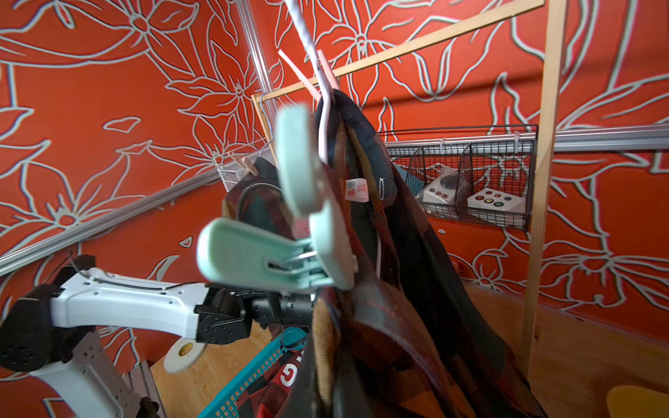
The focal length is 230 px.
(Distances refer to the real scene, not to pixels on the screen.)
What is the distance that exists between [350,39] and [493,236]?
618mm

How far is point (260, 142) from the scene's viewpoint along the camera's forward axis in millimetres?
942

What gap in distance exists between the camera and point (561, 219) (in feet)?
1.65

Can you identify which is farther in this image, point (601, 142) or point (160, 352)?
point (160, 352)

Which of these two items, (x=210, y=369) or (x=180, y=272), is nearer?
(x=210, y=369)

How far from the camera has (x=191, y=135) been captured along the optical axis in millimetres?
767

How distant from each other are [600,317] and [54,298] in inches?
39.38

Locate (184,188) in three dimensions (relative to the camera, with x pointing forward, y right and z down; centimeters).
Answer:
(75.4, -46.1, -4.5)

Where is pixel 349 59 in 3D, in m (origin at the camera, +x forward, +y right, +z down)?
(0.656, 0.062, -0.377)

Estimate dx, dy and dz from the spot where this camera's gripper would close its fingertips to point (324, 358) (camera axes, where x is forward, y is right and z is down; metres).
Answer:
(-0.027, -0.001, -0.009)

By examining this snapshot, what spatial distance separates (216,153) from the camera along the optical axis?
2.710 ft

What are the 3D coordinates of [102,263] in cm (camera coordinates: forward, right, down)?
(64.4, -61.8, 15.4)

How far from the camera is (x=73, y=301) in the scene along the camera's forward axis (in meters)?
0.31

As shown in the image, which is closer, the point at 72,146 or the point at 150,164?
the point at 72,146

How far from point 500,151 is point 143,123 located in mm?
919

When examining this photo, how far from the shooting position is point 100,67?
600 mm

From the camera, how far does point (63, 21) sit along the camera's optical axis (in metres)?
0.55

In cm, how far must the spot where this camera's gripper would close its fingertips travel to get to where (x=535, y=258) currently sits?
36.8

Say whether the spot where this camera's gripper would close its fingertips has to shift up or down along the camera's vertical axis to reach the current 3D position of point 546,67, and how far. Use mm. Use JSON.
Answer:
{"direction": "up", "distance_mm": 181}

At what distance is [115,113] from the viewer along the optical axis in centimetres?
63.1

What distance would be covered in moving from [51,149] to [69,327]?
0.46 meters

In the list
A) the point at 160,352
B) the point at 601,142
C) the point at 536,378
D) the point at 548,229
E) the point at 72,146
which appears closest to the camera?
the point at 601,142

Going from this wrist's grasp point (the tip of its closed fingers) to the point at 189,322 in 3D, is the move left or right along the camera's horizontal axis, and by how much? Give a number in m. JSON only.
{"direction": "left", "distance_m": 0.202}

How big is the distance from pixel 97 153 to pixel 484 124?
0.95 m

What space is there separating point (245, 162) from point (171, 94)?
1.377 ft

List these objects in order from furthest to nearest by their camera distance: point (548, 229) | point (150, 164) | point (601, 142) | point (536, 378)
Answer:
1. point (150, 164)
2. point (548, 229)
3. point (536, 378)
4. point (601, 142)

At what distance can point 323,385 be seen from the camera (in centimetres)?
6.4
